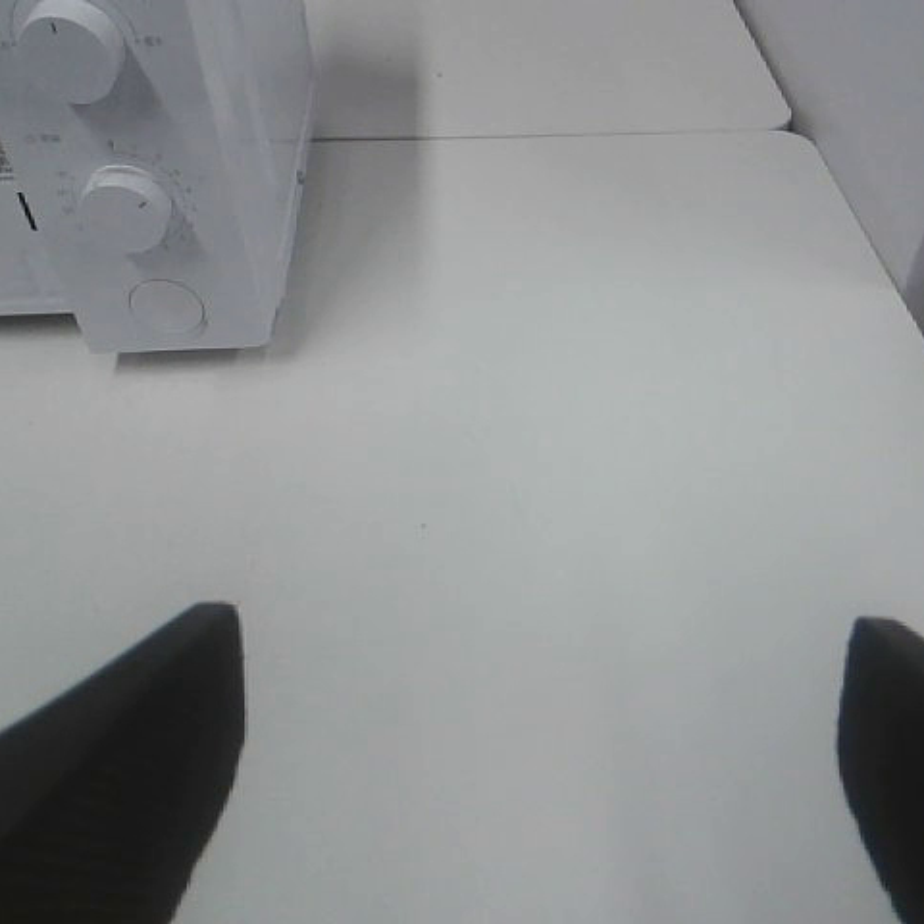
the round button at pixel (72, 47) separation from fingertips: 0.364m
approach-axis distance from the fingertips to the microwave at pixel (122, 139): 0.340m
lateral correction for the microwave at pixel (122, 139): left
